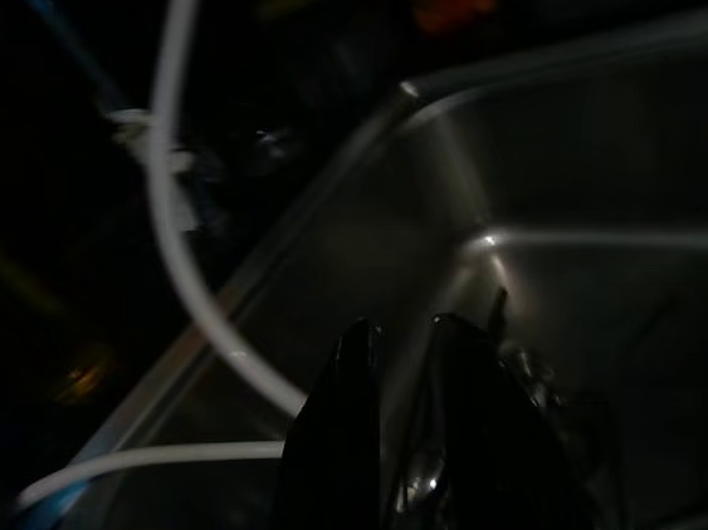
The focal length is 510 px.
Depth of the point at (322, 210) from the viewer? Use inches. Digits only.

17.7

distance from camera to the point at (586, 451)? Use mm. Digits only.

394

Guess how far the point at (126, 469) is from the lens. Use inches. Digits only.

12.5

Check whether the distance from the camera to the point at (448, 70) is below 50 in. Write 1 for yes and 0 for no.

1

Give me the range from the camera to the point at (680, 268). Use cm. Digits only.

45.4

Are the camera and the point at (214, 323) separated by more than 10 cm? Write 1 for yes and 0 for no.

1

